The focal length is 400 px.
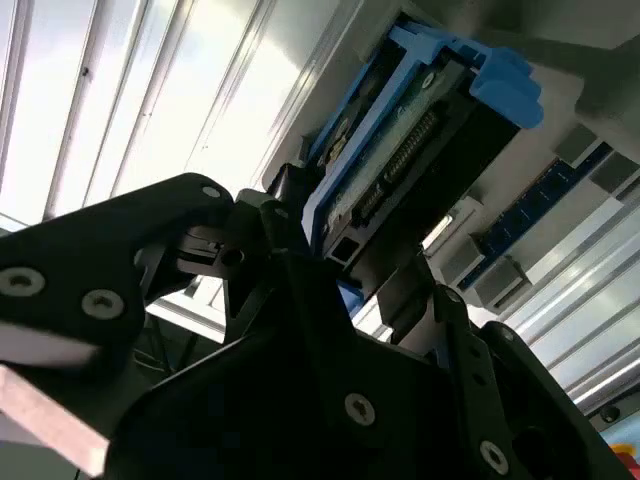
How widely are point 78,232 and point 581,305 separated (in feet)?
1.342

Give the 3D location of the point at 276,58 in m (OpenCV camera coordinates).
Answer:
(-0.028, -0.119, 0.261)

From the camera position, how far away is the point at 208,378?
0.213 feet

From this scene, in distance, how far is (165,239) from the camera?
8.8cm

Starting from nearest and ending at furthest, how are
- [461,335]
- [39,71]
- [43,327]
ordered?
[43,327], [461,335], [39,71]

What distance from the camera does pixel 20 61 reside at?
26.8cm

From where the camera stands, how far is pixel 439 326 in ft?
0.334

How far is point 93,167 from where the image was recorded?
0.308m

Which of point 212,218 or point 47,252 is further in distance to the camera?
point 212,218

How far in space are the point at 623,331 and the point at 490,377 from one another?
38.5cm

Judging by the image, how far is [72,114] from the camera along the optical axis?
0.287m

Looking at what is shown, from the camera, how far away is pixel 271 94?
0.274 m

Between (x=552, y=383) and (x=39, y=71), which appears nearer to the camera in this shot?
(x=552, y=383)

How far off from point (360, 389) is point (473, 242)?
0.229 m

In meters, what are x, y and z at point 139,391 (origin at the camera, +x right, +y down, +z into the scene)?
(-0.029, 0.025, 0.065)

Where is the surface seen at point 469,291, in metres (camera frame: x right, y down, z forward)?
(0.105, 0.037, 0.275)

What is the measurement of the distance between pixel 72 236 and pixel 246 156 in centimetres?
23.2

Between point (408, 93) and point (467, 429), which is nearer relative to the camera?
point (467, 429)

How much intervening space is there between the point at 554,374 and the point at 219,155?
0.393 m

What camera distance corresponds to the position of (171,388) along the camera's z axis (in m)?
0.061

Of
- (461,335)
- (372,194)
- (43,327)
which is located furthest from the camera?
(372,194)

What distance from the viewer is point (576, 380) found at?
40.8 cm

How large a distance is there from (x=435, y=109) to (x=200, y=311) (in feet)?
1.038
